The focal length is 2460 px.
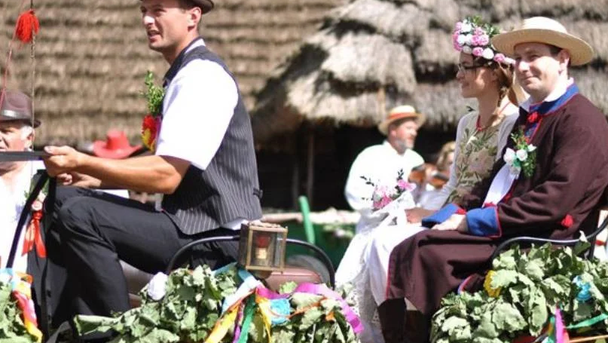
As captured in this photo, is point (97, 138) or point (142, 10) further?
point (97, 138)

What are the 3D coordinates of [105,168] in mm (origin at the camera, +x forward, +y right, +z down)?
(8677, -697, -11)

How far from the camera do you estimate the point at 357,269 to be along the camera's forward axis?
1081 cm

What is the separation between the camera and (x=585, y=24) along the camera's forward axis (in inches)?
1124

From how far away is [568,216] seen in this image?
33.4ft

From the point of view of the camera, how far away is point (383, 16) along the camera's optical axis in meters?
28.6

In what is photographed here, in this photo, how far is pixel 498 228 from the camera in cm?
1010

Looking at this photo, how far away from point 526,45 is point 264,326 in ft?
8.31

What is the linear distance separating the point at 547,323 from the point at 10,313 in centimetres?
235

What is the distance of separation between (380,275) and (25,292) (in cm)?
217

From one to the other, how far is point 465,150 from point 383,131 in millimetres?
12570

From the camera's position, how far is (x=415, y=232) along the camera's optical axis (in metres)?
10.4

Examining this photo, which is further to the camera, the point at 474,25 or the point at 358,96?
the point at 358,96

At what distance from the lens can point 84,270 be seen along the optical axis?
876cm

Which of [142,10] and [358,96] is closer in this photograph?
[142,10]

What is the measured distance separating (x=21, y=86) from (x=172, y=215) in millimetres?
26335

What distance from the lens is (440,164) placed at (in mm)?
23140

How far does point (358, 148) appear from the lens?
3262cm

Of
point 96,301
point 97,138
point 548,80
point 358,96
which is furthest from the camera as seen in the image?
point 97,138

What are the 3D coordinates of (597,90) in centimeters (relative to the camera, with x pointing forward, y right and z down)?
(2780, 332, -92)

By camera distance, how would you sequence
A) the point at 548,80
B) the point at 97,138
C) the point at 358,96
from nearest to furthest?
the point at 548,80, the point at 358,96, the point at 97,138

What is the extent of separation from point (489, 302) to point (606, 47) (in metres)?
18.9

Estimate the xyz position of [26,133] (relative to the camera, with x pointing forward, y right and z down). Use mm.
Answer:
(12996, -1460, -202)
